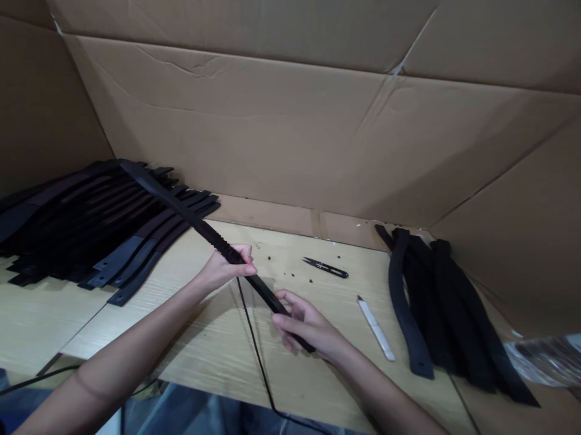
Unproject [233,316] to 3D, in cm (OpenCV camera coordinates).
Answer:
(-9.7, 21.9, 30.1)

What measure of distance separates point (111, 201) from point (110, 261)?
0.562ft

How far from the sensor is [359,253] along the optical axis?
1.732 ft

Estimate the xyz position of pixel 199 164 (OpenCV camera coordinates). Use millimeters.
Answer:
(-285, -220, 550)

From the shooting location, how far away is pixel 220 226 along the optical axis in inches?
19.21

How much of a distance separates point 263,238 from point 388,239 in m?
0.369

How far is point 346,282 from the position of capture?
43.2cm

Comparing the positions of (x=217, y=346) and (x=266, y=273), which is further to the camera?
(x=266, y=273)

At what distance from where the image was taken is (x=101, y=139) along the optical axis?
19.18 inches

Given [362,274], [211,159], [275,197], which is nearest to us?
[362,274]

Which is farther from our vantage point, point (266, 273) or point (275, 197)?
point (275, 197)

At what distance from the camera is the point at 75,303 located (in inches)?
9.63

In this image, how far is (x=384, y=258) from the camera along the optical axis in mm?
535

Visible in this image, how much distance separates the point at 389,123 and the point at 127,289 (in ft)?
2.300

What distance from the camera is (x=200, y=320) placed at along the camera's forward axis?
0.280 m

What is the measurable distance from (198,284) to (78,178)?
1.329ft

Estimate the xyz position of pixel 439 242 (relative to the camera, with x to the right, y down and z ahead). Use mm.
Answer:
(387, 92, 590)

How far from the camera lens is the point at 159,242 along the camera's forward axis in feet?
1.211

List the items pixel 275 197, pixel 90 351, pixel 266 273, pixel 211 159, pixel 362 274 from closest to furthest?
pixel 90 351 → pixel 266 273 → pixel 362 274 → pixel 211 159 → pixel 275 197

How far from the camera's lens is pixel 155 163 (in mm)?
542

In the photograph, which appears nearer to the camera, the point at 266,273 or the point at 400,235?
the point at 266,273

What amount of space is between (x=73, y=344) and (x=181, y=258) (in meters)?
0.209

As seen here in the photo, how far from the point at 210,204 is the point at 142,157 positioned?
30.1cm
